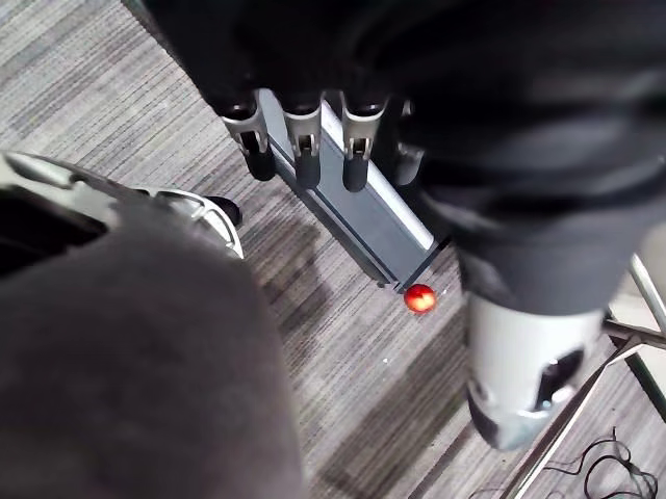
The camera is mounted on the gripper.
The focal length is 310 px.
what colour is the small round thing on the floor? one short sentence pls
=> It's red with an orange tint.
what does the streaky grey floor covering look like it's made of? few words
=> carpet-like woven fabric
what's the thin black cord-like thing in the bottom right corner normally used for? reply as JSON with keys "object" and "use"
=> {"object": "cable", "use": "carrying power or data between devices"}
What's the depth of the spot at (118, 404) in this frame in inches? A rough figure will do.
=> about 3 in
